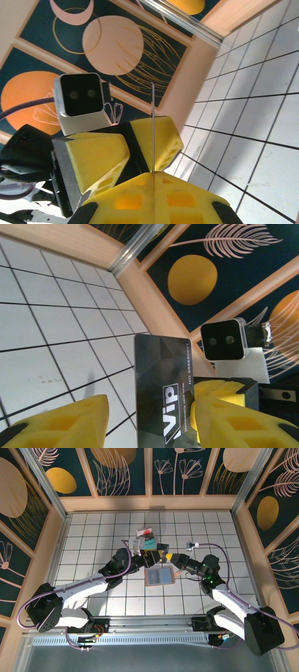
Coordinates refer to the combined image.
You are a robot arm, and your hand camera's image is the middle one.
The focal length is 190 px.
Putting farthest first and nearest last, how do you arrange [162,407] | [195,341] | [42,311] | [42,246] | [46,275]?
1. [195,341]
2. [42,246]
3. [46,275]
4. [42,311]
5. [162,407]

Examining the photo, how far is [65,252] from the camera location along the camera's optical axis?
1.967 feet

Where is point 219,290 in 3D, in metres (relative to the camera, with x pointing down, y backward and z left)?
(-0.157, -0.621, -0.240)

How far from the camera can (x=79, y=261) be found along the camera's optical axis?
63.4 cm

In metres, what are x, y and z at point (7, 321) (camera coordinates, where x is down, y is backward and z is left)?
(-0.027, -0.322, 0.249)

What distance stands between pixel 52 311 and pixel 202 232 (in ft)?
1.804

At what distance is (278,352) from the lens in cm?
55.0

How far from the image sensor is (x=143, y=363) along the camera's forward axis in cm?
9.3

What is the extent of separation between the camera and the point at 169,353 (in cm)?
10.7

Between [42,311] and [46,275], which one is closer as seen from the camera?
[42,311]

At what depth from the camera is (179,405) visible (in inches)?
4.30

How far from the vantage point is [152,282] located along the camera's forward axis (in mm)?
736

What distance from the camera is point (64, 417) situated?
7.1cm

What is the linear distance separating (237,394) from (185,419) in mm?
42

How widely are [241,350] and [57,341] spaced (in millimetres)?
338

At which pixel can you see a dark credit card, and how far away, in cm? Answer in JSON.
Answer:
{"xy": [163, 391], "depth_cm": 10.0}

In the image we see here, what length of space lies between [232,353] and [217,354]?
0.016 metres

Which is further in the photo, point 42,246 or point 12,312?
point 42,246
